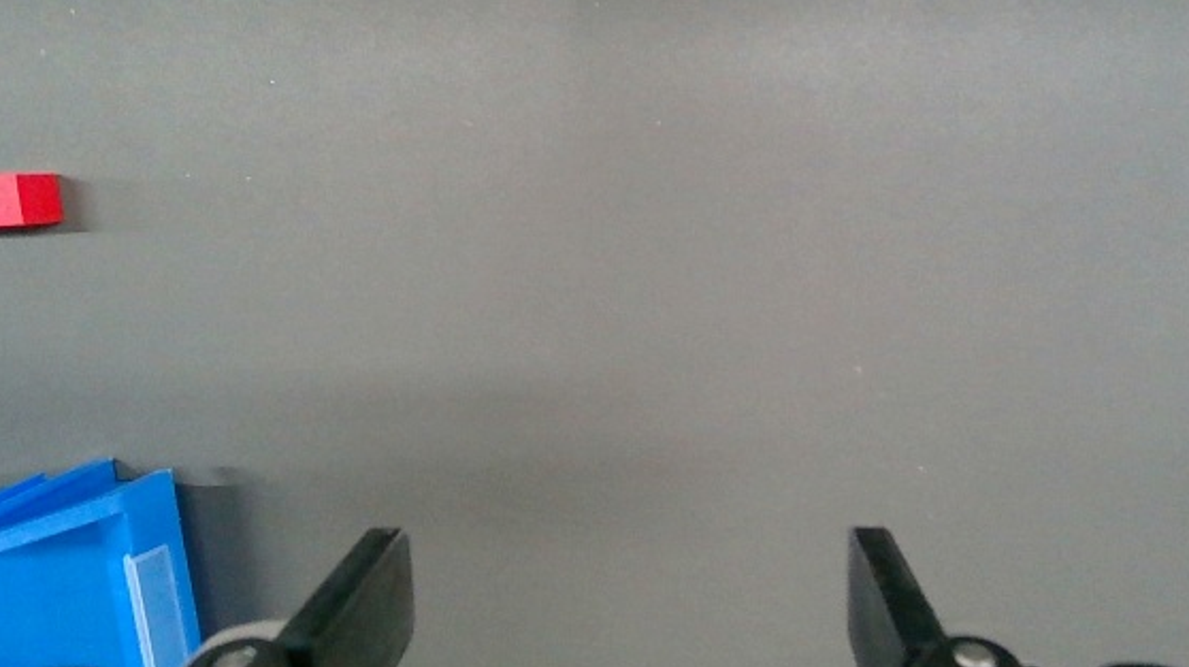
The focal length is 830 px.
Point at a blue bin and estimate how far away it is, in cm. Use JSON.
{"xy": [86, 584], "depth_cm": 63.4}
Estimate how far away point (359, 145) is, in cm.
57.6
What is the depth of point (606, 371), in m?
0.59
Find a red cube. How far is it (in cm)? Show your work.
Pixel: (13, 197)
Edge pixels: (21, 173), (21, 226)
Size in the image = 226 − 173 = 53 px
Physical size ≈ 3.6 cm
Distance from the camera = focal length × physical size / size in the image = 830 × 3.6 / 53 = 56.4 cm
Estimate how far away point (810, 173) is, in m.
0.56
